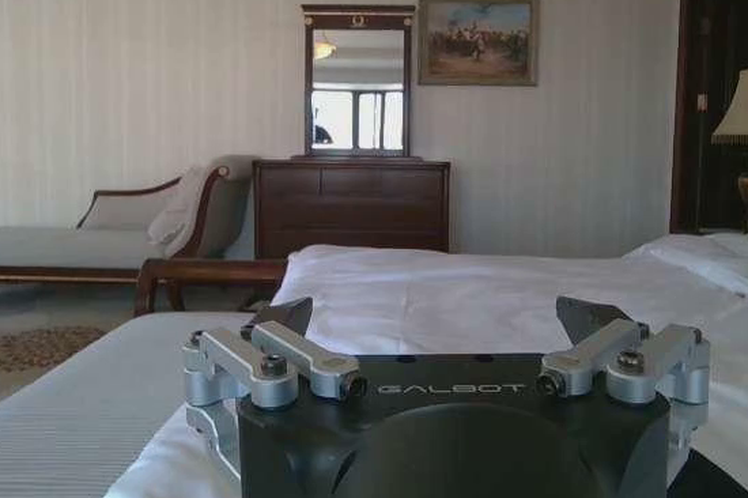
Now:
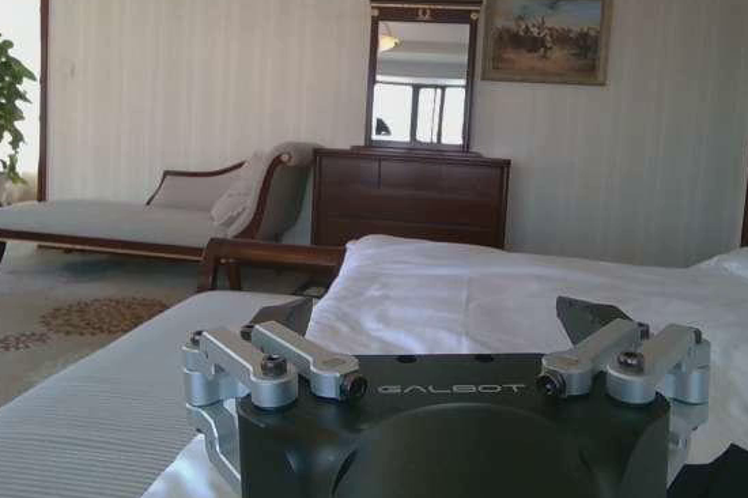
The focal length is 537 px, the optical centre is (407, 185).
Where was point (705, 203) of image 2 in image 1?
[635, 194]
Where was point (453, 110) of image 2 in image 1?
[392, 115]
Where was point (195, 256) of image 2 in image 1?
[131, 278]
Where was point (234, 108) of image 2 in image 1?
[167, 122]
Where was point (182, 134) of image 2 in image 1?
[113, 151]
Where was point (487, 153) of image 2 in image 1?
[427, 156]
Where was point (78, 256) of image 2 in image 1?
[1, 287]
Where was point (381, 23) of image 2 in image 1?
[316, 32]
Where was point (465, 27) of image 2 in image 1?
[400, 33]
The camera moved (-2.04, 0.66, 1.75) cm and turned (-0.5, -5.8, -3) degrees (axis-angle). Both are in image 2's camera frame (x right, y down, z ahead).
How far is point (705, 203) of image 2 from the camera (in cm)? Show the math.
In image 1: (635, 194)
Lens distortion: small
Without the rotation = (635, 194) rotated by (0.5, 5.8, 3) degrees = (701, 204)
Disparity in x = 701 - 705 = -4 px, too small to triangulate
Estimated depth ≈ 344.7 cm
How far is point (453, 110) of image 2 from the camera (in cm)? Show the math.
In image 1: (392, 115)
Lens distortion: small
Without the rotation = (392, 115) rotated by (0.5, 5.8, 3) degrees = (450, 111)
Disparity in x = 450 - 453 = -3 px, too small to triangulate
Estimated depth ≈ 351.8 cm
